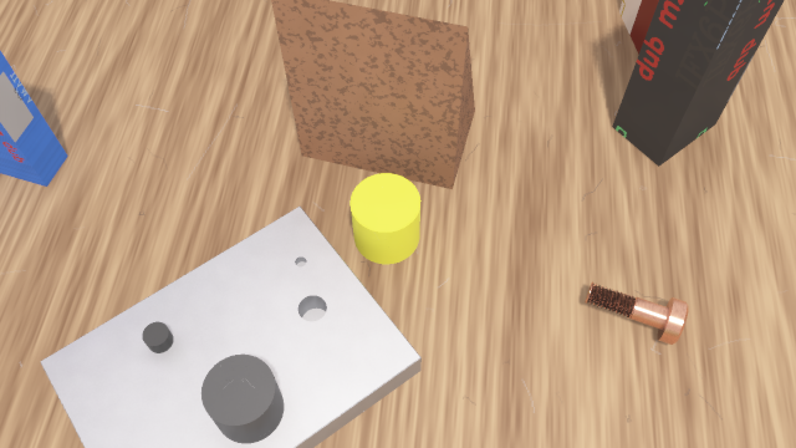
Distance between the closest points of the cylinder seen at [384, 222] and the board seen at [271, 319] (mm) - 14 mm
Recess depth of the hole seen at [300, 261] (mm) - 5 mm
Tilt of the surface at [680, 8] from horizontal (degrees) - 90 deg
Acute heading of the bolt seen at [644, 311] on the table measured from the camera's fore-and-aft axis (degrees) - 67 deg
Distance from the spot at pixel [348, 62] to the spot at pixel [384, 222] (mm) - 81 mm
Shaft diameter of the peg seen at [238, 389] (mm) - 32 mm
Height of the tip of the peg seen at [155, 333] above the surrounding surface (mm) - 9 mm
